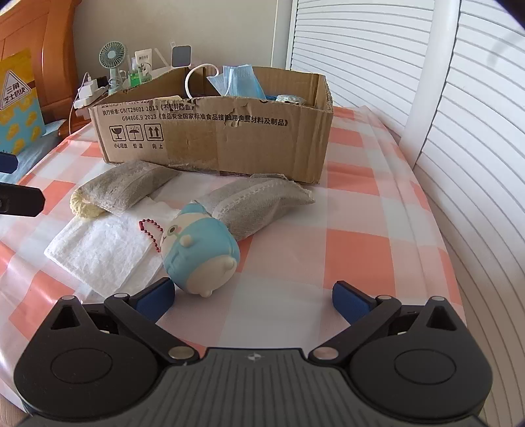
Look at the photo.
Operator: Ranking the objects by how close they appear to the image's bottom edge, closest first, does the blue face mask rank above the blue-and-white plush toy?
A) no
B) yes
Robot: A
Operator: To bring the camera into contact with one of the blue face mask or the blue-and-white plush toy, which needs less travel?
A) the blue-and-white plush toy
B) the blue face mask
Robot: A
Operator: Is `depth(the blue-and-white plush toy) - depth(the blue face mask)` negative or positive?
A) positive
B) negative
Robot: B
